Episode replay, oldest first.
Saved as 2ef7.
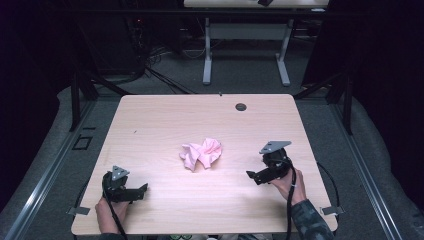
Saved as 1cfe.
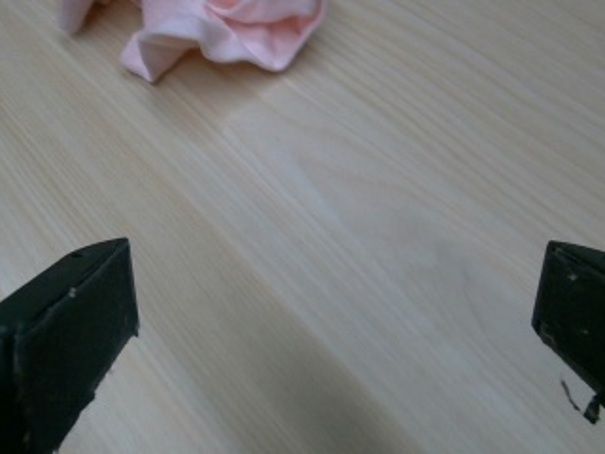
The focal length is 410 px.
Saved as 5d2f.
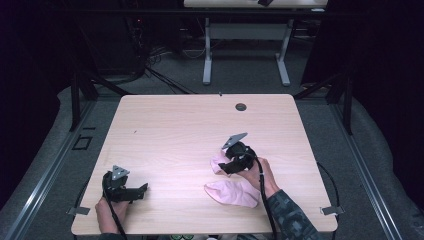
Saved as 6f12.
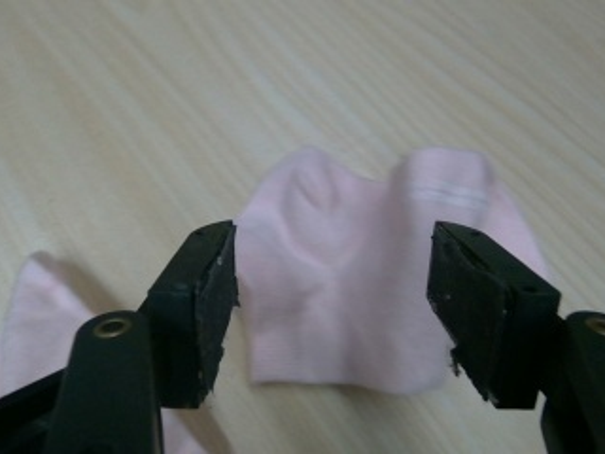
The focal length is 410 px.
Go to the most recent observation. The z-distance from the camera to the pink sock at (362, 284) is 6.5 inches.
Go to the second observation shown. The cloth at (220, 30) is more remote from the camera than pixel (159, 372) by 2.3 inches.
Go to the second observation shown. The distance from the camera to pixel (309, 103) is 8.4 inches.
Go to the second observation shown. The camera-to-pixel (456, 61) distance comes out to 9.1 inches.
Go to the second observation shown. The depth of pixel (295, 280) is 6.8 inches.
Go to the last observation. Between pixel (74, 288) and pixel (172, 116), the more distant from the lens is pixel (172, 116).
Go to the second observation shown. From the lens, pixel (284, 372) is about 6.2 inches away.
